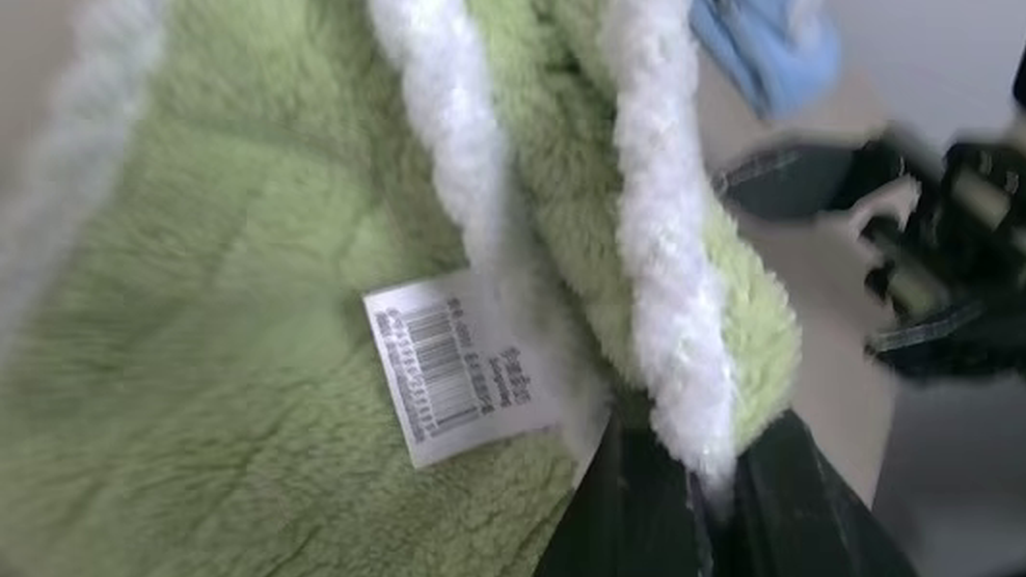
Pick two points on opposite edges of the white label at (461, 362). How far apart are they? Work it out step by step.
Physical size ≈ 2.5 cm
Edge pixels: (435, 281), (487, 442)
Size in pixels = √((487 - 435)² + (442 - 281)²) = 169 px
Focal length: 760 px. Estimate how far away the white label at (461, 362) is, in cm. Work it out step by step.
Depth = focal length × physical size / size in pixels = 760 × 2.5 / 169 = 11.2 cm
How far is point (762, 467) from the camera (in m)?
0.071
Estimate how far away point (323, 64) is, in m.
0.094
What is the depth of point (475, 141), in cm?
8.6
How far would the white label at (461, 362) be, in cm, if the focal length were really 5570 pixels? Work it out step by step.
Depth = focal length × physical size / size in pixels = 5570 × 2.5 / 169 = 82.4 cm
